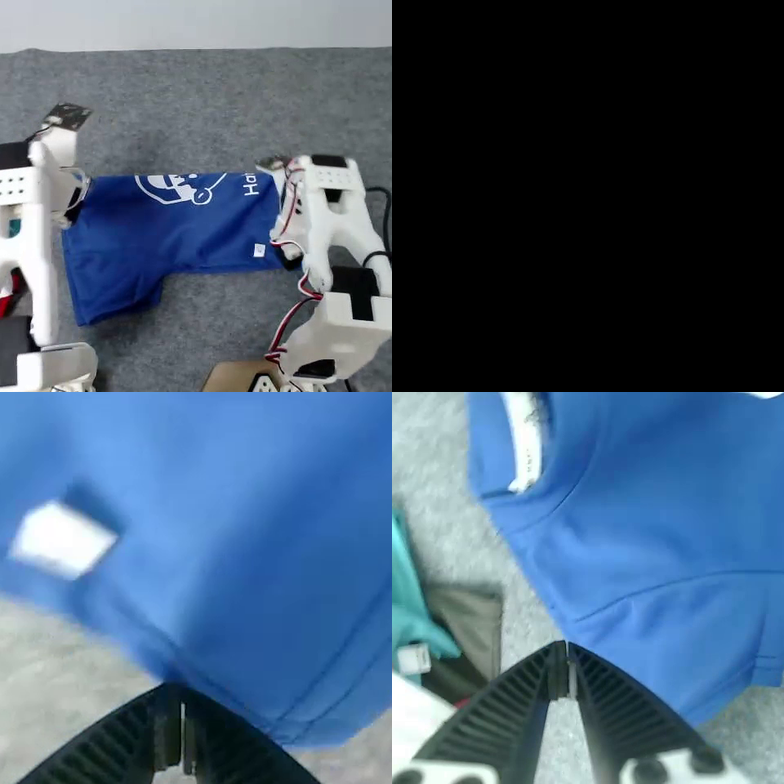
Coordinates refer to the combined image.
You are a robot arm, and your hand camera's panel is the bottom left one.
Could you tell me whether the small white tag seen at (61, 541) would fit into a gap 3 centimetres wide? Yes
